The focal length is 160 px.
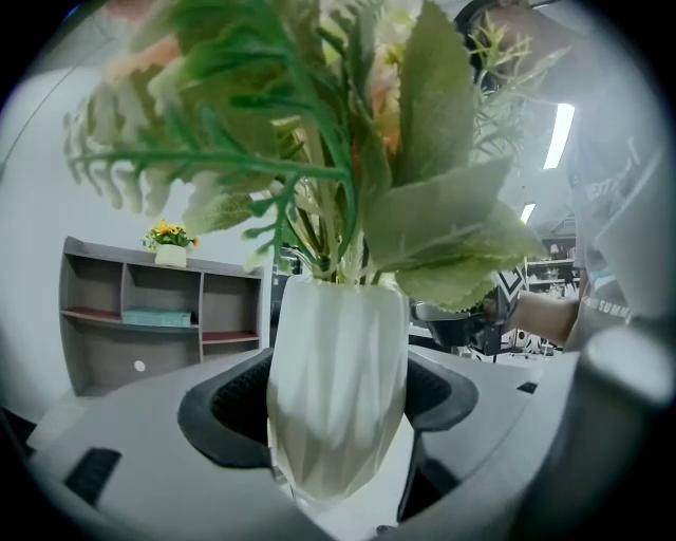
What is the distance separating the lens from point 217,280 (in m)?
0.56

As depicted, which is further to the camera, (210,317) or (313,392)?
(210,317)

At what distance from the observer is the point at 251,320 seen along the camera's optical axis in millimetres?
657

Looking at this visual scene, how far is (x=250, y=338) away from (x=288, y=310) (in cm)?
64.1

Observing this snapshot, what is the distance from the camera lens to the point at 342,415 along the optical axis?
0.215 ft

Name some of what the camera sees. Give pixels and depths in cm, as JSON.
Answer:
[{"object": "vase", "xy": [336, 386], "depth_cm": 6.9}]

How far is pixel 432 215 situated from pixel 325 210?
0.167 feet

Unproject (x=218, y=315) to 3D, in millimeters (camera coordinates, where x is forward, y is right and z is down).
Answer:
(549, -487, 181)

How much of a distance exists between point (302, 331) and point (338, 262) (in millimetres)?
40

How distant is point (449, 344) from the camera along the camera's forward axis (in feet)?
0.82

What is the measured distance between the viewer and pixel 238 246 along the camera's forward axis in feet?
2.07

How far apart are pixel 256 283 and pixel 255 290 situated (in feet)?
0.10

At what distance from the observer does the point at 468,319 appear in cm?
23.0

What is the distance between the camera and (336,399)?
0.07m

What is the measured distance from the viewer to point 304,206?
0.08 m

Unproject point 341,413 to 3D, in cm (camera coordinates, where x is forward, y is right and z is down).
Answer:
(6.6, 0.2, 7.4)

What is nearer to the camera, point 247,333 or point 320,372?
point 320,372

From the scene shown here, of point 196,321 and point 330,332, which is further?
point 196,321
